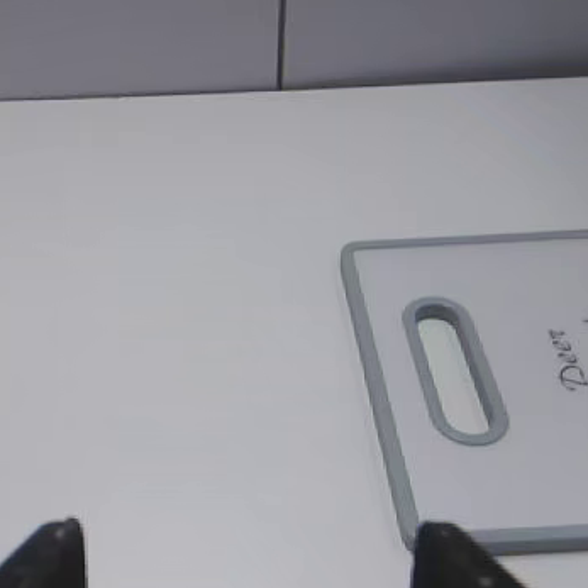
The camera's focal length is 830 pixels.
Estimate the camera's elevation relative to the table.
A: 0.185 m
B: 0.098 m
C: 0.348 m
C

